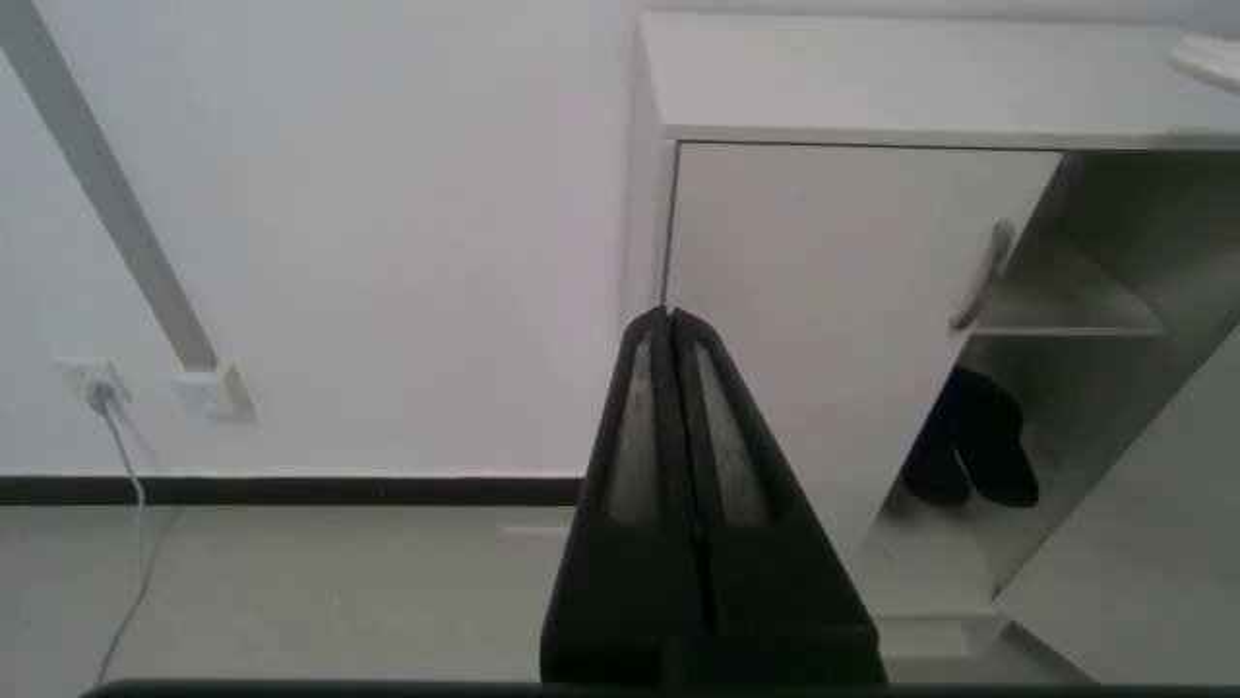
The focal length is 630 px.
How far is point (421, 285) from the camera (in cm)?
89.1
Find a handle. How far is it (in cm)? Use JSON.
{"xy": [994, 270], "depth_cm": 50.6}
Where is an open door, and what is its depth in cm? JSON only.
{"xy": [1144, 553], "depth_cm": 73.7}
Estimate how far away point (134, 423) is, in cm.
107.1
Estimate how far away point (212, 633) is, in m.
1.036
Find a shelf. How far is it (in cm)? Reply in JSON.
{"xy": [1056, 309], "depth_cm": 68.8}
